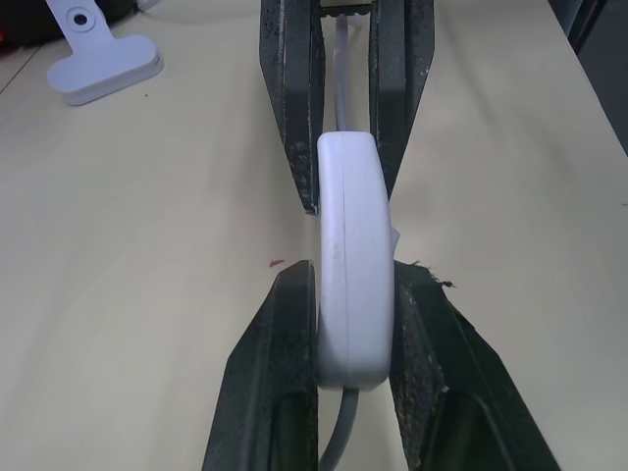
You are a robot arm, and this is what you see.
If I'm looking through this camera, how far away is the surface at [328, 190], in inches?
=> Roughly 3.1 inches.
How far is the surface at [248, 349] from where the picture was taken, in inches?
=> Depth: 2.6 inches.
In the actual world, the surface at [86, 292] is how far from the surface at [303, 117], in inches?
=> roughly 5.8 inches
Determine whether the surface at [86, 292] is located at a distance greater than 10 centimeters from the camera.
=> Yes.
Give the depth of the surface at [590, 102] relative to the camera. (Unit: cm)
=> Somewhere near 20.5 centimeters.
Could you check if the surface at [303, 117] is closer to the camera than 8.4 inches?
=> Yes.
